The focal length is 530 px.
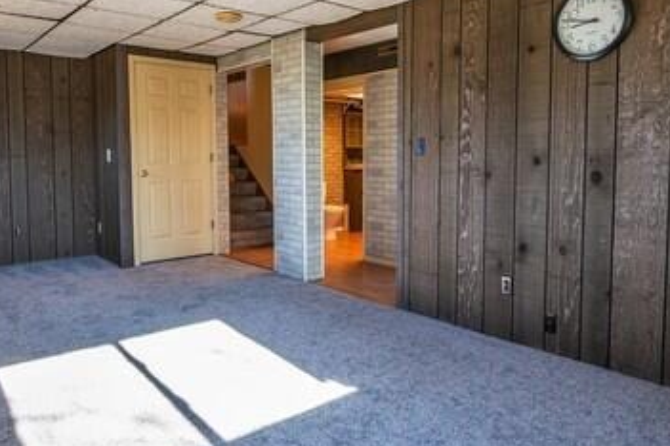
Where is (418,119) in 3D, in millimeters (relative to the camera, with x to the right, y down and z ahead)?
(623, -775, 3834)

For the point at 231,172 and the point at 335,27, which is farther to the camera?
the point at 231,172

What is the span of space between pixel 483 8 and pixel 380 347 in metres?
2.25

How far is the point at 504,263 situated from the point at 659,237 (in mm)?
931

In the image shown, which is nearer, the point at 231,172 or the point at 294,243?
the point at 294,243

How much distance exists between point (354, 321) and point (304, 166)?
1653 mm

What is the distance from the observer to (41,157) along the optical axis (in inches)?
237

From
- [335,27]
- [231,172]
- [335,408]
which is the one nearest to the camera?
[335,408]

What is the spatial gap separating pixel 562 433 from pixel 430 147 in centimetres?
207

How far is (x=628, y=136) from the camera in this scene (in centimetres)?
274

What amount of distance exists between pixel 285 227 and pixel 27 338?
2309mm

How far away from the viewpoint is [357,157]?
28.5ft

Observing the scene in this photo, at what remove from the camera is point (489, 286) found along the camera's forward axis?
11.5 ft

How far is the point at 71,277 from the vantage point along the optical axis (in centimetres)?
526

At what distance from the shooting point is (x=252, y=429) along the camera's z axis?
7.80ft

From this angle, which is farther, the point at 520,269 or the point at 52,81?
the point at 52,81

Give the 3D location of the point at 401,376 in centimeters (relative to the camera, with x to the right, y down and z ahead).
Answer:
(36, 80, 289)

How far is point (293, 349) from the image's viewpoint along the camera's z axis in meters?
3.29

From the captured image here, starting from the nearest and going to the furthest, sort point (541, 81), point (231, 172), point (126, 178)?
point (541, 81) < point (126, 178) < point (231, 172)

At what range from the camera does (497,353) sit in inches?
126

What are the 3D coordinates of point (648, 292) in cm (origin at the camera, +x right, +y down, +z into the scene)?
(164, 35, 277)

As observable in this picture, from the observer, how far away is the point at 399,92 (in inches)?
155

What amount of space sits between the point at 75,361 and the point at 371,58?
13.2 ft
